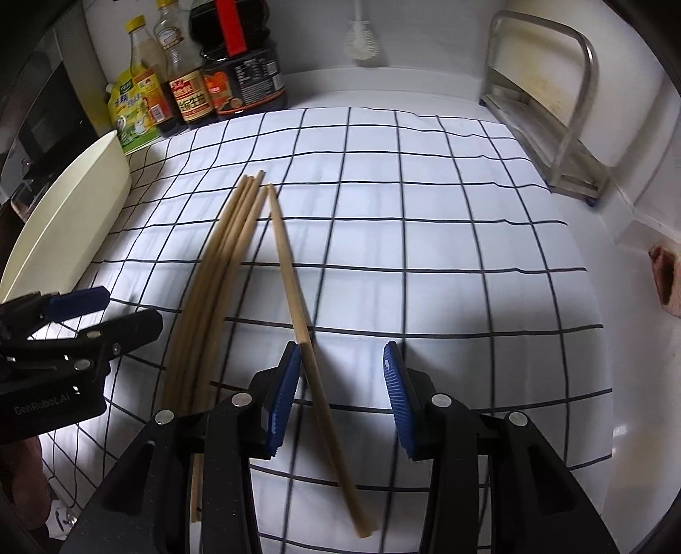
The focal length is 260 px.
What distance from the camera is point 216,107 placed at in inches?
9.83

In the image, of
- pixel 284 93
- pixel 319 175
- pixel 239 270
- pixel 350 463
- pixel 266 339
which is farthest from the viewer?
pixel 284 93

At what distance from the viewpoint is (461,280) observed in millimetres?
137

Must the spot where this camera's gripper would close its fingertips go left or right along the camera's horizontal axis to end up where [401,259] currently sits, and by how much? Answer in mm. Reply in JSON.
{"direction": "right", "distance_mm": 33}

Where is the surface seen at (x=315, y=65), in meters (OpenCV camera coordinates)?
(-0.039, -0.322, 0.271)

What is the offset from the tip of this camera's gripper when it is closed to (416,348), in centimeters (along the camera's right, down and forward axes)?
(3.6, -0.8, -0.5)

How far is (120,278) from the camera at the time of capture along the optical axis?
0.168 meters

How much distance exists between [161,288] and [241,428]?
0.466 ft

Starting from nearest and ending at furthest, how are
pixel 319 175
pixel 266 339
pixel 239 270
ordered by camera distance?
pixel 266 339
pixel 239 270
pixel 319 175

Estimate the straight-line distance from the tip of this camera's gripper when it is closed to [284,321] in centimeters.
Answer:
3.9

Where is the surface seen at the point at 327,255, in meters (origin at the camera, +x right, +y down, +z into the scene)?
(-0.009, -0.021, 0.156)

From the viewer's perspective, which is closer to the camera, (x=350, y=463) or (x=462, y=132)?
(x=350, y=463)

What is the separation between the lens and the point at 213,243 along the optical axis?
16.4cm

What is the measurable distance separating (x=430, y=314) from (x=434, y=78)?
0.352 meters

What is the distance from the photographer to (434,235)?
15.4 centimetres

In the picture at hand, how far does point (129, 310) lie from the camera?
0.152m

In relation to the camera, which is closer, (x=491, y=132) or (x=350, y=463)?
(x=350, y=463)

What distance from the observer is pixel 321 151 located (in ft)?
0.674

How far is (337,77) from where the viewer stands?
11.14 inches

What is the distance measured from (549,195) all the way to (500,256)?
0.085 metres

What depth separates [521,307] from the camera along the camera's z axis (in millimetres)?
120

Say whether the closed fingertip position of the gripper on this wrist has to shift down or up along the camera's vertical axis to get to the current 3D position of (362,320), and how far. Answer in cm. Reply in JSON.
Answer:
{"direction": "up", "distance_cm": 2.1}

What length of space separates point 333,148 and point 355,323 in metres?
0.157

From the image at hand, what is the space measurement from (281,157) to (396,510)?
26.5 cm

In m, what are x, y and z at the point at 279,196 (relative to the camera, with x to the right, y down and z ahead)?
(-0.048, -0.072, 0.187)

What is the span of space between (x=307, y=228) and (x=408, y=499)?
16.7 centimetres

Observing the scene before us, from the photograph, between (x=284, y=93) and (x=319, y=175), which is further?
(x=284, y=93)
